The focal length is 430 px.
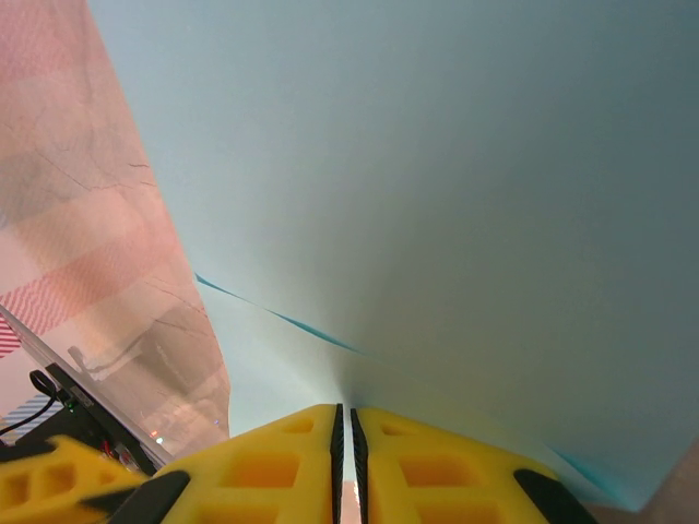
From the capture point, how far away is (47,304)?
29.6 cm

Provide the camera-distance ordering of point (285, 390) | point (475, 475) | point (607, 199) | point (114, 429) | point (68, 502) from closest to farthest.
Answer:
point (607, 199) < point (475, 475) < point (285, 390) < point (68, 502) < point (114, 429)

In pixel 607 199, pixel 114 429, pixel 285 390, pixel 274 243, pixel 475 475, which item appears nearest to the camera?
pixel 607 199

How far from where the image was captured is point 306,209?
0.073 metres

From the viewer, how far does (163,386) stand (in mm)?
205

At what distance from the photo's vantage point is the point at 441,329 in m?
0.067

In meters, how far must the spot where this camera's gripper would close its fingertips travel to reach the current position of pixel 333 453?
0.019

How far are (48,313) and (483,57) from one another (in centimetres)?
36.7

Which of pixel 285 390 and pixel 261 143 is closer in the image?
pixel 261 143

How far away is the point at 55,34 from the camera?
91mm

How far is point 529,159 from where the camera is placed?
44mm

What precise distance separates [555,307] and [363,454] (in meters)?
0.041

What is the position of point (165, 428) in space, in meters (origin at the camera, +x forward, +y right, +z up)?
(0.260, -0.109, -0.101)

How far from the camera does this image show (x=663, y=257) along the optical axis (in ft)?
0.137

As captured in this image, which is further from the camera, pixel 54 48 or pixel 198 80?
pixel 54 48

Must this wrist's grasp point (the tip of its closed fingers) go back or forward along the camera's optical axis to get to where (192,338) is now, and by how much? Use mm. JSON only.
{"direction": "forward", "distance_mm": 46}

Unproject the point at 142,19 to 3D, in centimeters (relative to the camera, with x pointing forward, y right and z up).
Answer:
(7.0, -3.3, 4.0)

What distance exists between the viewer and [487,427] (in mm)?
71

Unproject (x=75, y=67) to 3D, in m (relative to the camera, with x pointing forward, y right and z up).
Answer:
(0.093, -0.059, 0.043)

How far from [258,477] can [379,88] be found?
0.061 meters

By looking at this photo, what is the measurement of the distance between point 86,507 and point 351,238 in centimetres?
14.7

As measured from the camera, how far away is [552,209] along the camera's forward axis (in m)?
0.046

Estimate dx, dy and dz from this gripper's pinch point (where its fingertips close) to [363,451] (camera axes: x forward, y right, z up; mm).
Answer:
(-19, 2, 3)

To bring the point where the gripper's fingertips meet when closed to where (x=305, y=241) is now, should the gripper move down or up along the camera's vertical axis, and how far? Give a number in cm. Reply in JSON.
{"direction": "up", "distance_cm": 3.9}

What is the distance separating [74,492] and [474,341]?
0.155 meters

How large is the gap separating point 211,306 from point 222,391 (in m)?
0.047

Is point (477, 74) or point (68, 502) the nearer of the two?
point (477, 74)
